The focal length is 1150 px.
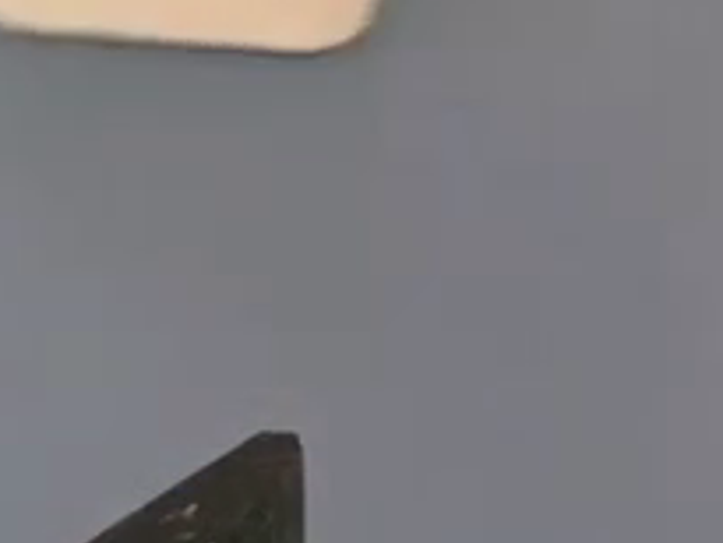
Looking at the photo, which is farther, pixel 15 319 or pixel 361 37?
pixel 361 37

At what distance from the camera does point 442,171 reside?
31.6cm

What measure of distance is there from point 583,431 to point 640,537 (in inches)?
1.14

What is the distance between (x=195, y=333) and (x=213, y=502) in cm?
19.1

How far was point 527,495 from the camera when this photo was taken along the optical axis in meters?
0.259

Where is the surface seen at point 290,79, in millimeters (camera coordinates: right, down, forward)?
(-19, -55, 331)

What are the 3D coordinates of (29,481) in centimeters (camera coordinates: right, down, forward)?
(-7.1, 4.5, 25.2)

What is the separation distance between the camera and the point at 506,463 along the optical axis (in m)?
0.264

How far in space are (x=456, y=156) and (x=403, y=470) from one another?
9.9cm

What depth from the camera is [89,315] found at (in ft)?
0.914

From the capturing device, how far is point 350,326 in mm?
283

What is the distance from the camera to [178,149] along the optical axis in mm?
312

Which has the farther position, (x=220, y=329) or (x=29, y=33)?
(x=29, y=33)

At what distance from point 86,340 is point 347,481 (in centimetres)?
7.1

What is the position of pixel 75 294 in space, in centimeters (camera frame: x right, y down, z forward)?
(-6.8, 0.6, 28.2)

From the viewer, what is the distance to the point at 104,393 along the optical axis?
0.266 m

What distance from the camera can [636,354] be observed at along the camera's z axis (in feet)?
0.936

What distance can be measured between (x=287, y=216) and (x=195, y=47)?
6.6 cm

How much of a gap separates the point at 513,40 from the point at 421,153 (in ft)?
0.190

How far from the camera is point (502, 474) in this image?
0.859 ft
